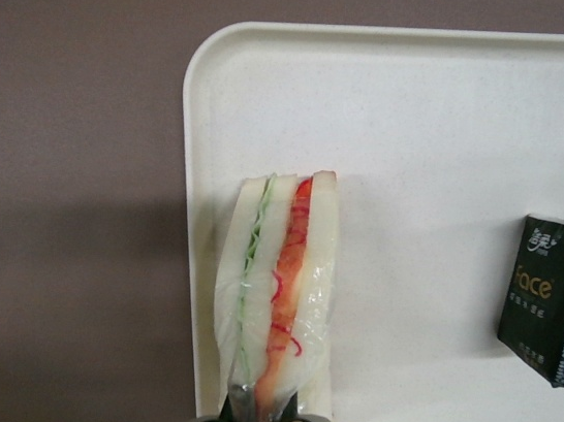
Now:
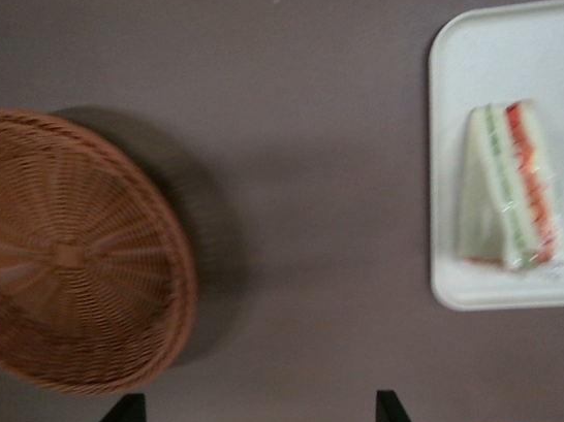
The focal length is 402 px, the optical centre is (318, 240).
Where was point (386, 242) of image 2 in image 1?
[125, 393]
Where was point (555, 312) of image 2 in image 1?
out of view
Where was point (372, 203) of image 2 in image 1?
[97, 325]
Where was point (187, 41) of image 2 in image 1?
out of view
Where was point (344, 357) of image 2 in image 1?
out of view
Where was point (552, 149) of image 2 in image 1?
[389, 260]
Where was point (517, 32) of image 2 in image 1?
[328, 71]
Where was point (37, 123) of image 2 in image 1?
out of view
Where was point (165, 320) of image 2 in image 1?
out of view
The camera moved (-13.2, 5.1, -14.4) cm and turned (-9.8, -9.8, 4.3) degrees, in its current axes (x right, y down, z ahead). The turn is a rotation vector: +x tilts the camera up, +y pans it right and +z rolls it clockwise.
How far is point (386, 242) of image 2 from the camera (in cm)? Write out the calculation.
In image 1: (125, 393)
Lens distortion: small
Without the rotation = (125, 393) rotated by (9.8, 9.8, -4.3) degrees = (219, 322)
Parallax in x = 219 - 386 = -167 px
Pixels from centre = 219 - 318 = -99 px
Depth = (focal length × move right - pixels from centre × move ahead) / parallax = (402 × (-13.2) - (-99) × (-14.4)) / (-167) = (-5306.4 - 1425.6) / (-167) = -6732 / (-167) = 40.3 cm
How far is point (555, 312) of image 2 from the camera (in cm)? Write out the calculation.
In image 1: out of view, so can't triangulate
Depth by eye ≈ 40.5 cm
